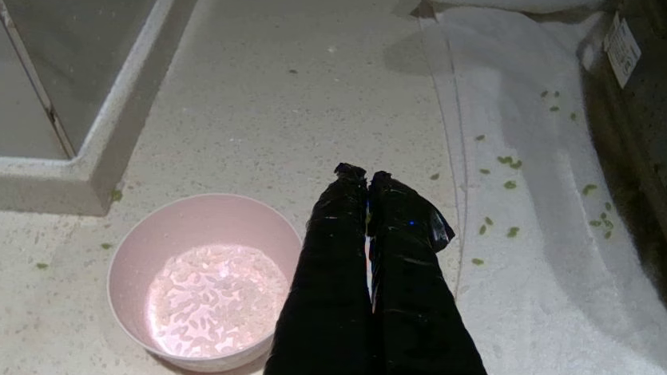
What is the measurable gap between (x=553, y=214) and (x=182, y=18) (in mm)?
416

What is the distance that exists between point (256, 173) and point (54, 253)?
0.163 metres

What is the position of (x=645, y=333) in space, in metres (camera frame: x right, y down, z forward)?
(0.203, 0.095, 0.337)

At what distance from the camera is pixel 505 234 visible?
15.36 inches

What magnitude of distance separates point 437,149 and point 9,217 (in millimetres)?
346

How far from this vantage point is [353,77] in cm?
52.4

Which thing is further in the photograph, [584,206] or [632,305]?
[584,206]

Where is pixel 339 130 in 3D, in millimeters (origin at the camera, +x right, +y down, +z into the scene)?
(7, -49, 471)

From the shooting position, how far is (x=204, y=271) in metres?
0.356

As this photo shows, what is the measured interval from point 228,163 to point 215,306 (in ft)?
0.453

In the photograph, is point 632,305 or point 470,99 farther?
point 470,99

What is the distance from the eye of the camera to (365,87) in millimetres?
514

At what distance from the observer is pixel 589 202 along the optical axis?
0.413m

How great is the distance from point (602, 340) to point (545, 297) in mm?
43

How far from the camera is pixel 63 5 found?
0.355 meters

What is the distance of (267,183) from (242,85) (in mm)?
134

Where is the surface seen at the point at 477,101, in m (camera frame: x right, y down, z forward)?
(0.134, -0.077, 0.495)

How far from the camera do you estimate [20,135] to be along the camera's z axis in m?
0.356

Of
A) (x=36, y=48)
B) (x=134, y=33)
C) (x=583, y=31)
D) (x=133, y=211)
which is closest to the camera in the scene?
(x=36, y=48)

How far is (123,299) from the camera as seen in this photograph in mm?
313

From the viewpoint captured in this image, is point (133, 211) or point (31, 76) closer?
point (31, 76)

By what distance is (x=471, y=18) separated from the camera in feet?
1.891

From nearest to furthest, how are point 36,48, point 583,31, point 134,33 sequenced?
point 36,48 → point 134,33 → point 583,31
